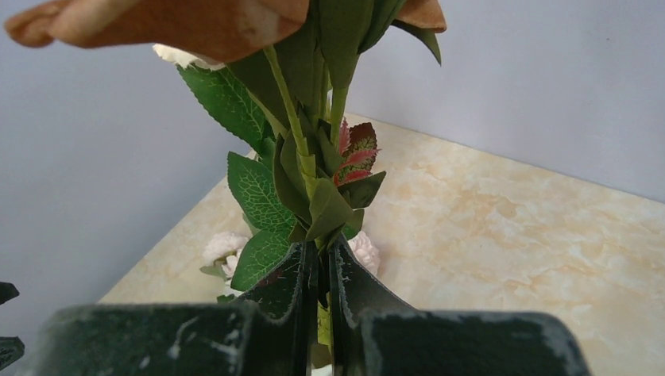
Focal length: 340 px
(1) 200mm — is the spot at (521,169) closer than that to the camera?
Solution: nope
(2) 900mm — is the spot at (166,73) closer than that to the camera?
Solution: yep
(3) 1000mm — is the spot at (475,217) closer than that to the camera?
Solution: yep
